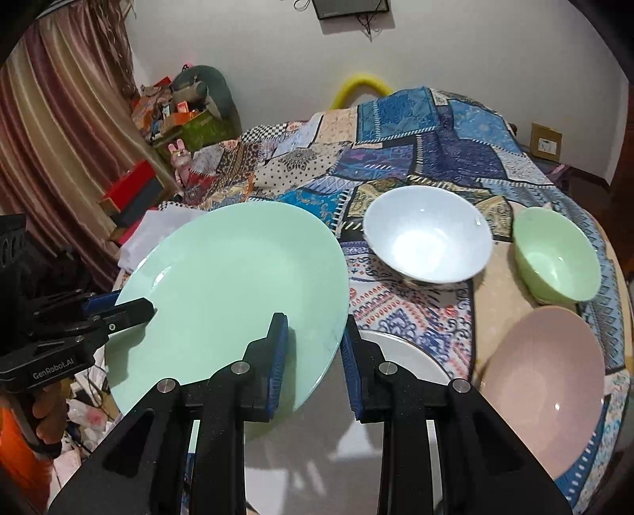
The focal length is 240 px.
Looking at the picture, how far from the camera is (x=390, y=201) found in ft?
0.895

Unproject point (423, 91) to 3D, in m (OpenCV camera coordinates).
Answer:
(0.337, -0.509, 0.537)

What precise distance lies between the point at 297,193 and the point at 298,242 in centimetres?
26.9

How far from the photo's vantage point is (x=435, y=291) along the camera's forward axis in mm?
230

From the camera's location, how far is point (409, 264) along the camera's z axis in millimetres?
257

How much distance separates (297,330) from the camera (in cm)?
11.9

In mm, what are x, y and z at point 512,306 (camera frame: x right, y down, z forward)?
(209, 45, 186)

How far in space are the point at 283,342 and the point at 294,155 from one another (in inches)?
22.84

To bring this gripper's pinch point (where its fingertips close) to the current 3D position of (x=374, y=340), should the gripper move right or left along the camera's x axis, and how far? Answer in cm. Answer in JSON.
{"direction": "right", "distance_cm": 5.3}

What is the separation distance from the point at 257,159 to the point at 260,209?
0.850 metres

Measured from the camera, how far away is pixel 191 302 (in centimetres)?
15.1

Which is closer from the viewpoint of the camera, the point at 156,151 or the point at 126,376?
the point at 126,376

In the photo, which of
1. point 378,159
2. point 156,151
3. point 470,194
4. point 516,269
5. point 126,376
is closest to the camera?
point 126,376

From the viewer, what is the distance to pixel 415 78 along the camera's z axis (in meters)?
1.002

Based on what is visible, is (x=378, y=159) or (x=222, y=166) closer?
(x=378, y=159)

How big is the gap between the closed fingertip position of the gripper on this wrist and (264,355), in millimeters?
48

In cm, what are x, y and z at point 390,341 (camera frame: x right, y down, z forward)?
(6.7, 6.5, 18.8)

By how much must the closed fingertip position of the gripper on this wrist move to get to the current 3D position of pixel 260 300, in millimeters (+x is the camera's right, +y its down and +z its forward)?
(-30, -15, 10)

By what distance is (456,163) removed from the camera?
0.387 m

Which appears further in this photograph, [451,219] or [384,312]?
[451,219]

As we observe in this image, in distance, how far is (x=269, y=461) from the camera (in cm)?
15.7

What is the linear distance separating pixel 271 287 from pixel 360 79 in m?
1.475

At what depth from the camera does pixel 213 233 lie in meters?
0.175

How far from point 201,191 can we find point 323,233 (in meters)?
0.895

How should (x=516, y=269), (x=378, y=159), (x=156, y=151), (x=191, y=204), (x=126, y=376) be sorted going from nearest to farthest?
(x=126, y=376), (x=516, y=269), (x=378, y=159), (x=191, y=204), (x=156, y=151)

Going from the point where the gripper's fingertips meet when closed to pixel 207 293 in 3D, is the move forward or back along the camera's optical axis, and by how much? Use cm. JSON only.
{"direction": "forward", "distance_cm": 2.2}

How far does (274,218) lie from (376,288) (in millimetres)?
131
